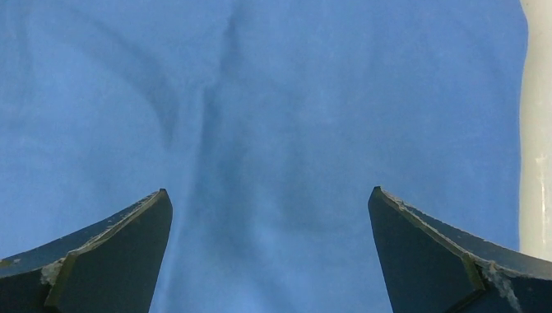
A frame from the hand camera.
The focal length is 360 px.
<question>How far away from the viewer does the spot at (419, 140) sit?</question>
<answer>Looks like 0.281 metres.</answer>
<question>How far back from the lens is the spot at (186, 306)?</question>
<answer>0.220 metres.</answer>
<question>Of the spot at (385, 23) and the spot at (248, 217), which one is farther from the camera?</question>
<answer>My answer is the spot at (385, 23).</answer>
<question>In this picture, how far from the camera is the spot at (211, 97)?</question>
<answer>Approximately 0.245 metres.</answer>
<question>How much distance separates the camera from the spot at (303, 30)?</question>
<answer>The camera is 0.270 metres from the spot at (303, 30).</answer>
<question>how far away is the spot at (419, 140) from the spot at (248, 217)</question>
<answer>0.148 metres or so.</answer>
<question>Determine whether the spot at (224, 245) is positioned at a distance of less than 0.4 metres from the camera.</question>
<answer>Yes.</answer>
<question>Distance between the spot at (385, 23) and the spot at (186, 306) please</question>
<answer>Just about 0.256 metres.</answer>
